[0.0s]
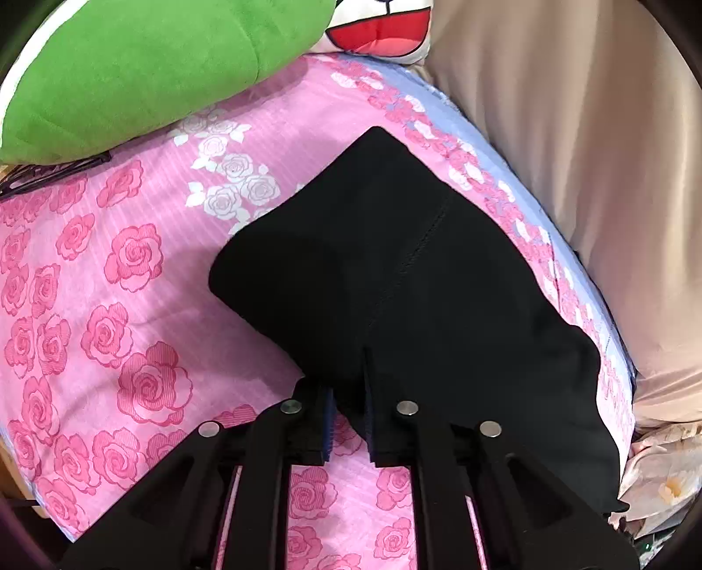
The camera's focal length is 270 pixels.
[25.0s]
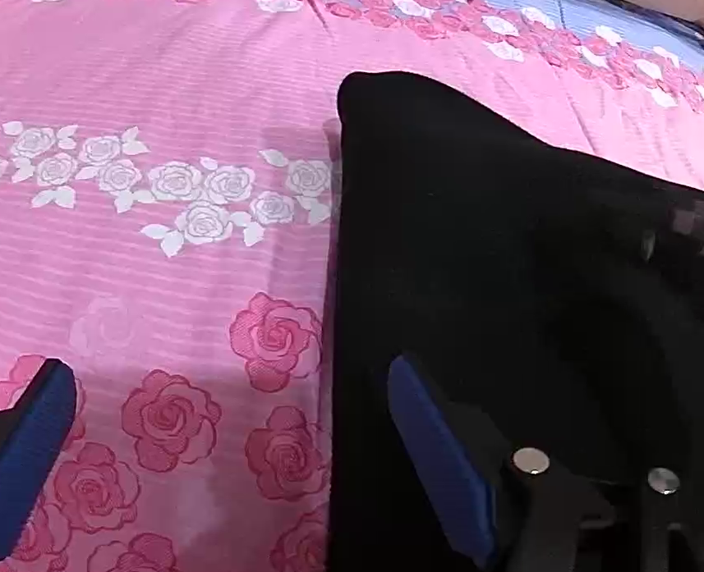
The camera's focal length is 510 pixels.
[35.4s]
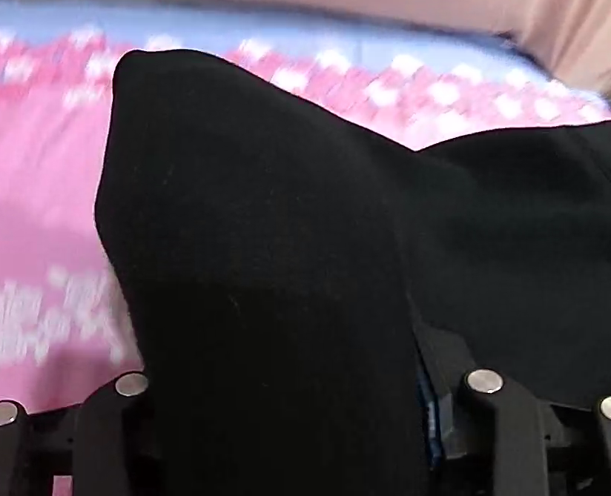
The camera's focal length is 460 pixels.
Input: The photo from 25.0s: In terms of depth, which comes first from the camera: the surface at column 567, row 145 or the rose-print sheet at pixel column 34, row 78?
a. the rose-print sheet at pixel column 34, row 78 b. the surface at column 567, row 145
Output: a.
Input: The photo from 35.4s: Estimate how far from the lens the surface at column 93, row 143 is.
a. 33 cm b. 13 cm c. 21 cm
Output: a.
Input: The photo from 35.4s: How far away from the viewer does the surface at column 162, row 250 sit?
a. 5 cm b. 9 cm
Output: b.
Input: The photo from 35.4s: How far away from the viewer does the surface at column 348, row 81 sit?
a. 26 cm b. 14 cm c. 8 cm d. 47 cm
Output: d.
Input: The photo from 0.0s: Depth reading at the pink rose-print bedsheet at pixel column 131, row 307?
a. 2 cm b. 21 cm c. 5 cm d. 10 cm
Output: d.
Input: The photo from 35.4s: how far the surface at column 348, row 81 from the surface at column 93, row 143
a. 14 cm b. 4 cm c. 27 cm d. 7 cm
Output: c.
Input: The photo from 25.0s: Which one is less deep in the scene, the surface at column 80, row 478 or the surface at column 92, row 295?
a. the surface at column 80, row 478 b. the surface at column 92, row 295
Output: a.
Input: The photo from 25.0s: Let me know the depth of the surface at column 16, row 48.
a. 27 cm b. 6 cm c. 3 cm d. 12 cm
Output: a.
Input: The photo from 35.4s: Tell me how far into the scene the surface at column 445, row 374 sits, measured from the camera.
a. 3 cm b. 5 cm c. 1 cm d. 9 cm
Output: d.
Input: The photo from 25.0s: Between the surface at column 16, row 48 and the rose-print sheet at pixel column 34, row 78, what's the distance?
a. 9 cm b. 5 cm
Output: b.
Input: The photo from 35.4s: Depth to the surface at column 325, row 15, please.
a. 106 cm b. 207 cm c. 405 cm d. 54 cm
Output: d.
